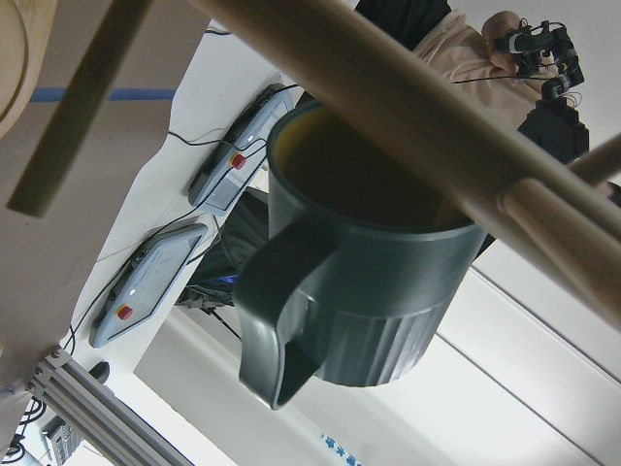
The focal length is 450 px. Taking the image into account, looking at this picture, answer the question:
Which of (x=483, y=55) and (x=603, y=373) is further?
(x=603, y=373)

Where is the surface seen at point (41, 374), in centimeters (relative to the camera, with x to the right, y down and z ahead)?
(-32.8, 16.9, 54.7)

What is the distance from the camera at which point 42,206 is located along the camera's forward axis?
11.6 centimetres

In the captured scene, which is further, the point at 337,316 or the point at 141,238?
the point at 141,238

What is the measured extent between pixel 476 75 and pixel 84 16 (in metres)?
1.204

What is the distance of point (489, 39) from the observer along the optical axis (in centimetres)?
129.4

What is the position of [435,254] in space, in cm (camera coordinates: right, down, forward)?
(3.8, 0.6, 13.8)

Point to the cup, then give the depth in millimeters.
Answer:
[360, 292], 147 millimeters

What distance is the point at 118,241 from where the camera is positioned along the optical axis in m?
0.783

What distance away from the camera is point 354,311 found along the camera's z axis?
153mm

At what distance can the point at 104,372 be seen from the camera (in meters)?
1.173

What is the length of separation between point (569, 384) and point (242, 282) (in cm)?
266.0

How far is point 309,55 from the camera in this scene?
4.76 inches

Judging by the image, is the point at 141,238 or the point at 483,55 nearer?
the point at 141,238

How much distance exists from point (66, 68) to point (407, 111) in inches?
10.18

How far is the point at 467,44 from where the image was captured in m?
1.269

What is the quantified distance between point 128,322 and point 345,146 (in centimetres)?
99.9

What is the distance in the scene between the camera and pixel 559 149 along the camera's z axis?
0.860 meters
